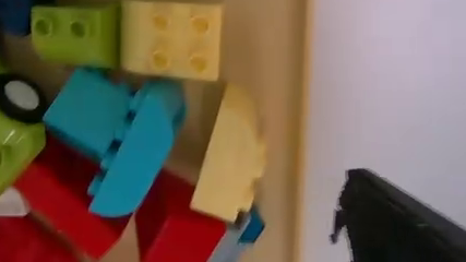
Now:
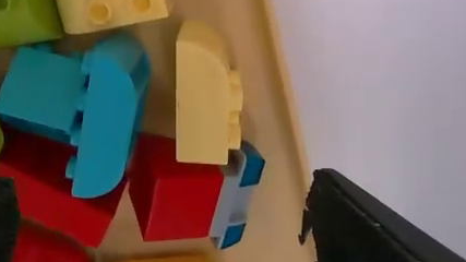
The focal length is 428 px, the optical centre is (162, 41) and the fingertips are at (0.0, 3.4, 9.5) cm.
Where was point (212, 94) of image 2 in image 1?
[238, 160]
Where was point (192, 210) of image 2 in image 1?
[190, 251]
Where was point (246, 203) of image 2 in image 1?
[237, 258]
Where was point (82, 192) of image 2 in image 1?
[99, 210]
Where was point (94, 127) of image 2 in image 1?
[127, 157]
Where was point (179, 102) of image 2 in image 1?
[208, 157]
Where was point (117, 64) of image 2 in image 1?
[163, 109]
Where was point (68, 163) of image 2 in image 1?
[92, 181]
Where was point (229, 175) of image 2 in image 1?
[231, 229]
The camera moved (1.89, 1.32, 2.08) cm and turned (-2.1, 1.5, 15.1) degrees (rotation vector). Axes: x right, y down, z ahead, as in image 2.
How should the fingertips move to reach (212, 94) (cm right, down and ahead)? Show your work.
Same point in image 1: (238, 160)
Lens distortion: small
Without the rotation = (238, 160) rotated by (2.1, -1.5, -15.1) degrees = (252, 121)
Disparity in x = 252 − 212 = 40 px
Pixels from centre = 252 − 162 = 90 px
Depth = (focal length × move right − pixels from centre × move ahead) / disparity = (428 × 1.89 − 90 × 2.08) / 40 = (808.92 − 187.2) / 40 = 621.72 / 40 = 15.5 cm
Right of the camera = (x − centre x) × depth / focal length = (212 − 162) × 15.5 / 428 = 1.8 cm
Down from the camera = (y − centre y) × depth / focal length = (94 − 41) × 15.5 / 428 = 1.9 cm
Offset = (right, down, depth) − fingertips = (1.8, 1.9, 15.5) − (0.0, 3.4, 9.5) = (1.8, -1.5, 6.0) cm
Between the fingers? no
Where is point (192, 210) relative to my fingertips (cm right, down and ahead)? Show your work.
Same point in image 1: (190, 251)
Lens distortion: small
Without the rotation = (190, 251) rotated by (2.1, -1.5, -15.1) degrees = (229, 219)
Disparity in x = 229 − 192 = 37 px
Pixels from centre = 229 − 162 = 67 px
Depth = (focal length × move right − pixels from centre × move ahead) / disparity = (428 × 1.89 − 67 × 2.08) / 37 = (808.92 − 139.36) / 37 = 669.56 / 37 = 18.1 cm
Right of the camera = (x − centre x) × depth / focal length = (192 − 162) × 18.1 / 428 = 1.3 cm
Down from the camera = (y − centre y) × depth / focal length = (210 − 41) × 18.1 / 428 = 7.1 cm
Offset = (right, down, depth) − fingertips = (1.3, 7.1, 18.1) − (0.0, 3.4, 9.5) = (1.3, 3.7, 8.6) cm
Between the fingers? no
